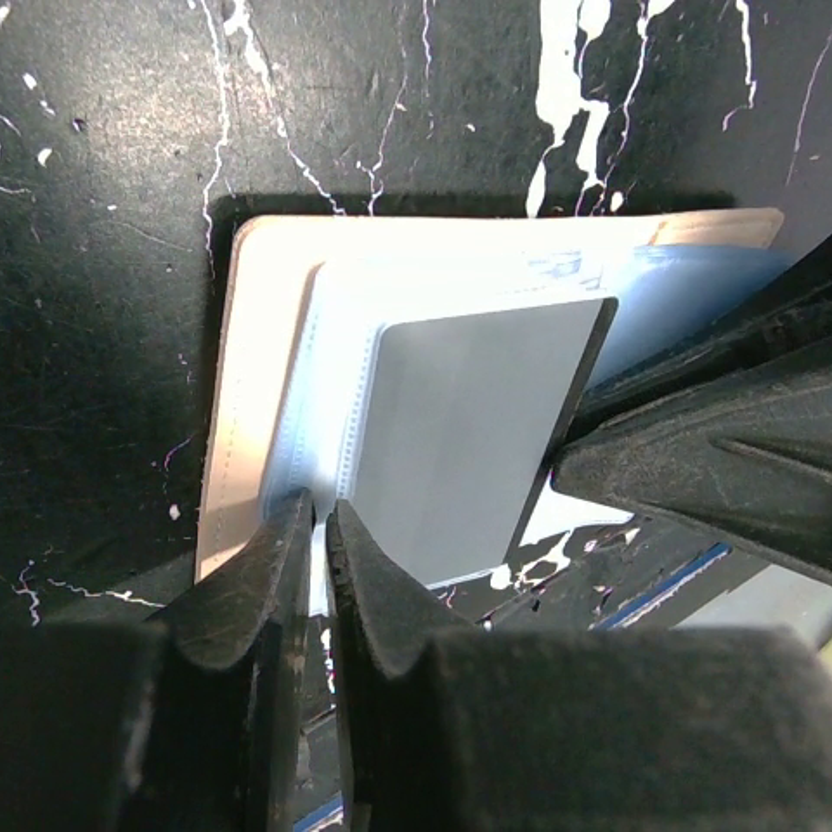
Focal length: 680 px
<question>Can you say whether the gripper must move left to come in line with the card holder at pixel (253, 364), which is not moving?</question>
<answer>yes</answer>
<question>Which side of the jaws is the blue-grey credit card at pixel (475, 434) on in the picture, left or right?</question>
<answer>right</answer>
